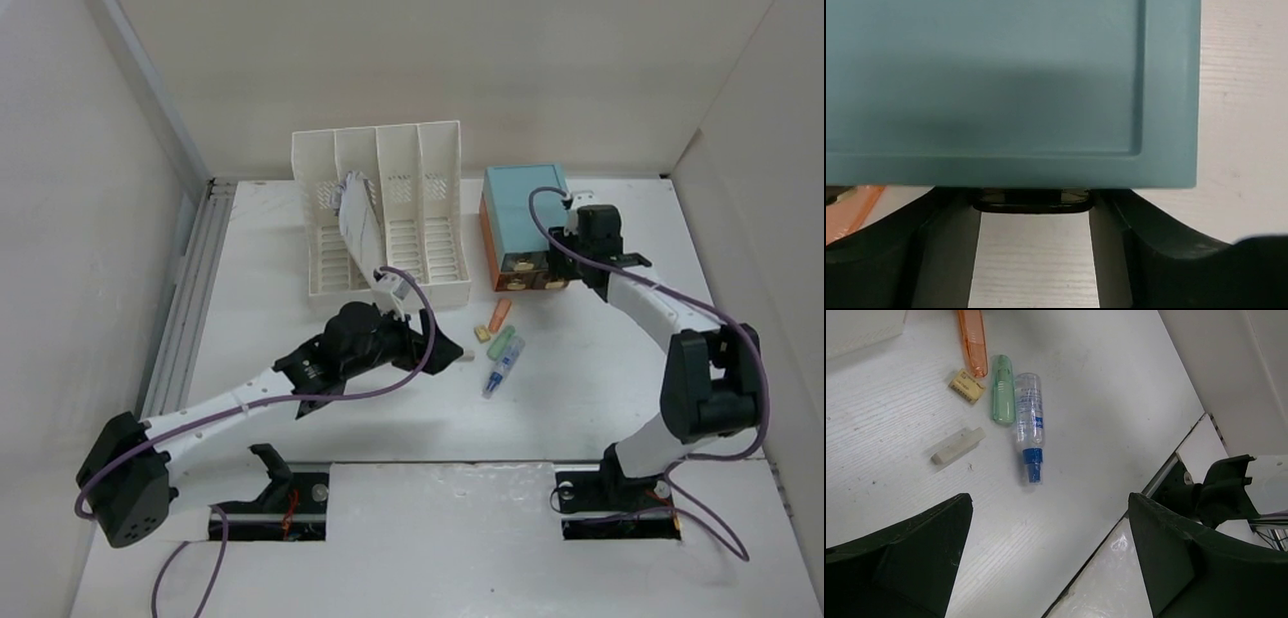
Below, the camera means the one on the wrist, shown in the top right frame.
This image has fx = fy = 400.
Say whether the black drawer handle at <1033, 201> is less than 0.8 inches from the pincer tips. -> no
